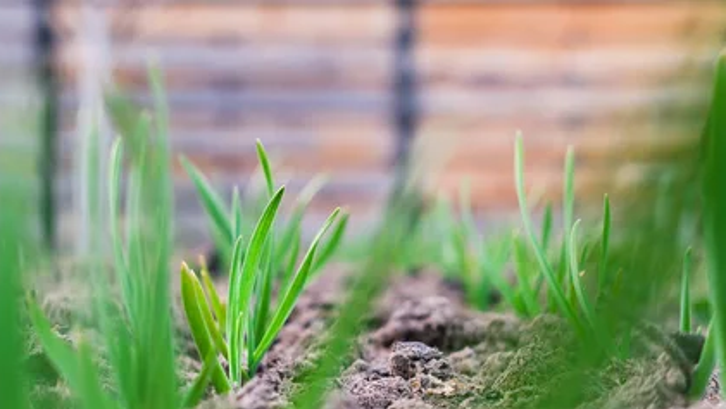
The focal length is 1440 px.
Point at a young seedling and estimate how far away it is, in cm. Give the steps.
Location: (569, 256)
Edges: (519, 132), (592, 346)
Size in pixels = sqrt((592 - 519)**2 + (346 - 132)**2) = 226 px
Real size ~ 10.8 cm
Depth = focal length * real size / size in pixels = 1440 * 10.8 / 226 = 68.8 cm
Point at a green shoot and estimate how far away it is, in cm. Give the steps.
Location: (538, 247)
Edges: (518, 133), (576, 332)
Size in pixels = sqrt((576 - 518)**2 + (332 - 133)**2) = 207 px
Real size ~ 9.8 cm
Depth = focal length * real size / size in pixels = 1440 * 9.8 / 207 = 68.2 cm
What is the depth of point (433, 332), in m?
0.835
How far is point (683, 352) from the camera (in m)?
0.654
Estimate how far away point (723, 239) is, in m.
0.555
